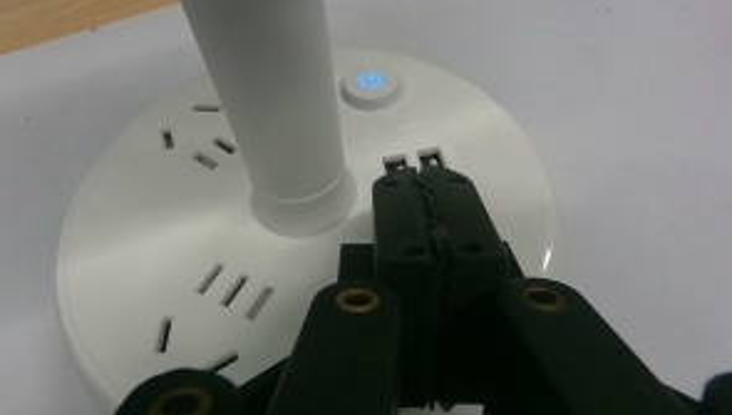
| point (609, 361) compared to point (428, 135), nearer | point (609, 361) |
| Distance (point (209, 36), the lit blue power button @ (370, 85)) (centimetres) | 7.9 |
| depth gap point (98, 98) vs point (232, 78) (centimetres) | 12.5 |
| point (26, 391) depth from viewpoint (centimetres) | 13.5 |
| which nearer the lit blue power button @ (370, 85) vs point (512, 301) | point (512, 301) |
